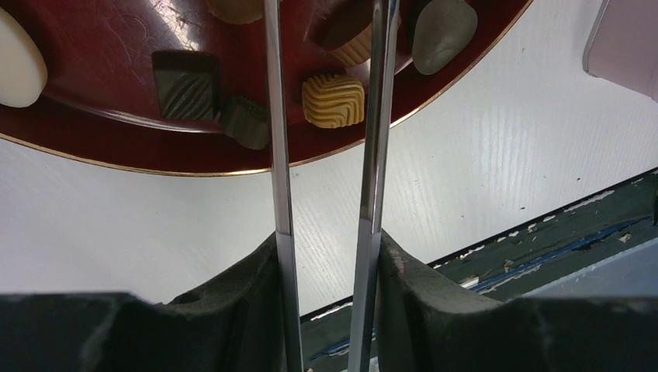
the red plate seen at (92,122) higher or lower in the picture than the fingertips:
higher
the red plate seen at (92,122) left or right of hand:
left
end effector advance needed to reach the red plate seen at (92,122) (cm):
3.8
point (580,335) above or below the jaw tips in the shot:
below
